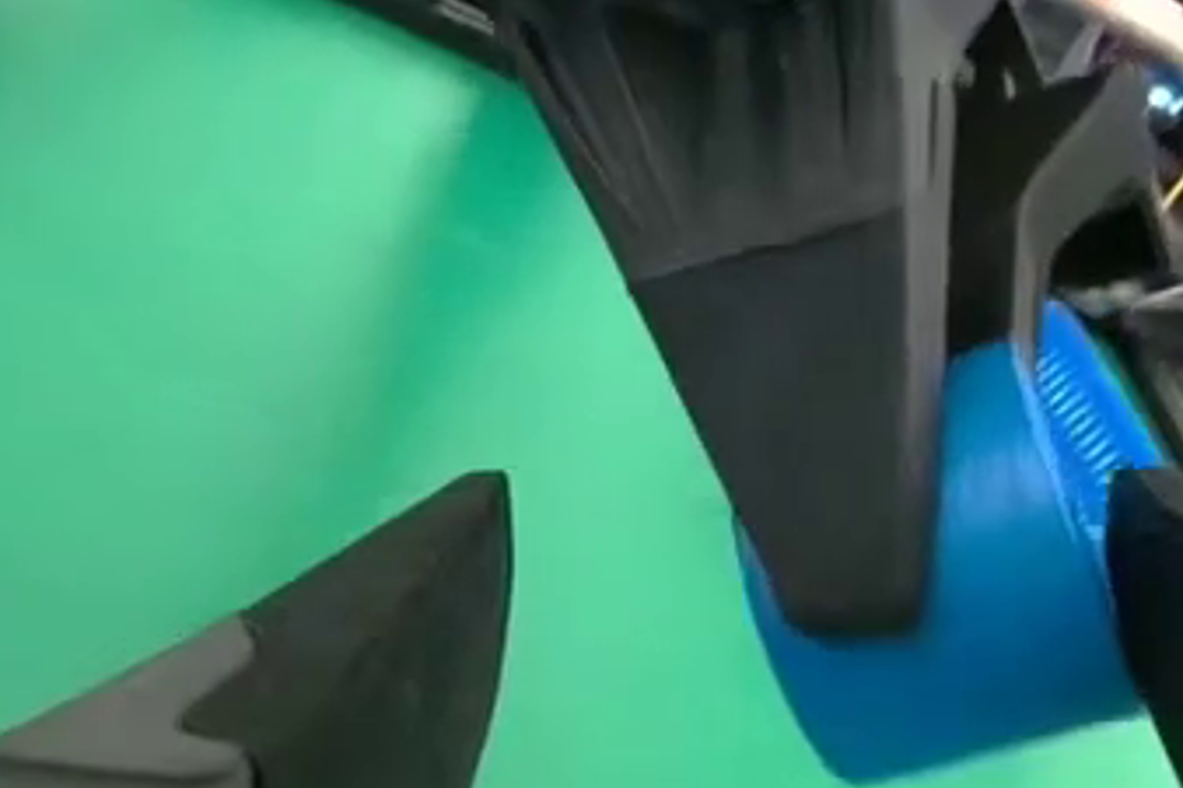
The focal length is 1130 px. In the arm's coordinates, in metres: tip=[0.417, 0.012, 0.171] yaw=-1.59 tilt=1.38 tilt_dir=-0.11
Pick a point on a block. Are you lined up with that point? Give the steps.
Block: pixel (981, 562)
Spot straight below the gripper: (800, 507)
Error right in the image ≈ 0.015 m
Error up in the image ≈ -0.007 m
Image right, in the arm's axes = (cos(yaw), sin(yaw)) = (cos(-1.59), sin(-1.59)) = (-0.019, -1.000)
Image up, in the arm's axes = (-sin(yaw), cos(yaw)) = (1.000, -0.019)
Move = error right · image right + error up · image up = 0.015 · (-0.019, -1.000) + (-0.007) · (1.000, -0.019) = (-0.007, -0.015) m
Target = tip + move = (0.417, 0.012) + (-0.007, -0.015) = (0.410, -0.003) m
Length of the move = √((-0.007)² + (-0.015)²) = 0.017 m
Lined up (within 0.02 m)? 0.017 < 0.02, so yes
